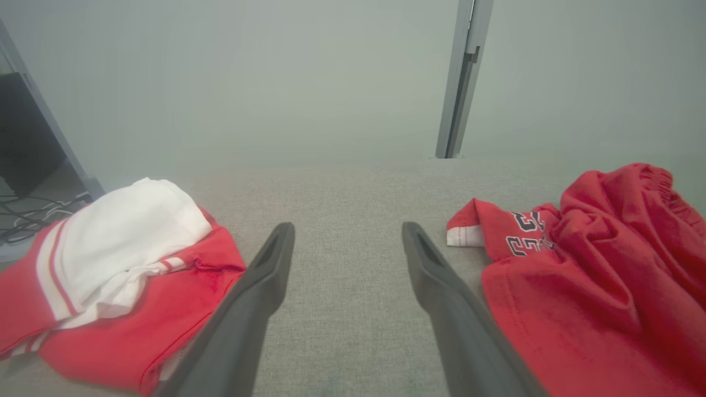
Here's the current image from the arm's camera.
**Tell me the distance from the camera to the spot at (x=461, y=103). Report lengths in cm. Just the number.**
66.6

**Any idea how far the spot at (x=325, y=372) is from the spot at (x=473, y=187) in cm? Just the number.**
27.3

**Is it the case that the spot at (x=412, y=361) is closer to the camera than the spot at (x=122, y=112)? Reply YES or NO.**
YES

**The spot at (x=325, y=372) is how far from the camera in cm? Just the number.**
17.0

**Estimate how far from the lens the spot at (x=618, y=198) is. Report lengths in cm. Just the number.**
19.9

